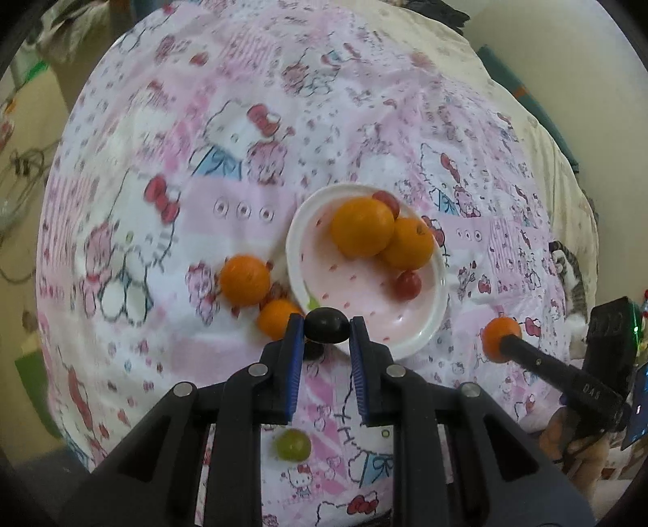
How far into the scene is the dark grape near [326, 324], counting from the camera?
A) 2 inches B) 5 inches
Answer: B)
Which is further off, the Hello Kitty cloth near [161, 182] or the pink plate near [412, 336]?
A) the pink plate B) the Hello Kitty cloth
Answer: A)
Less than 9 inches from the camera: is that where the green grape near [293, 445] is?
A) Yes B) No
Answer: A)
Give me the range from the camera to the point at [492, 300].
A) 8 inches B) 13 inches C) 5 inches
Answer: B)
